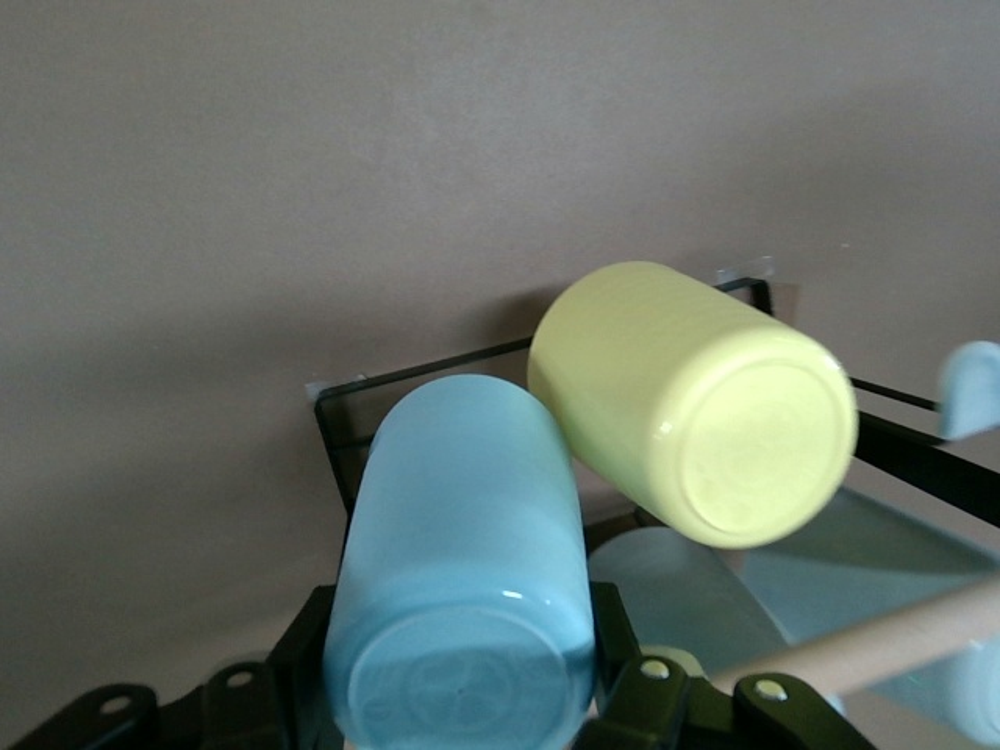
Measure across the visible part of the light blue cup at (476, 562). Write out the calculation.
Physical span ≈ 5.4 cm
Edge pixels: (342, 562), (585, 562)
Span in pixels = 585 − 342 = 243 px
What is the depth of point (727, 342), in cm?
14.9
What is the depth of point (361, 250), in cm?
27.4
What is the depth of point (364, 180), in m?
0.27
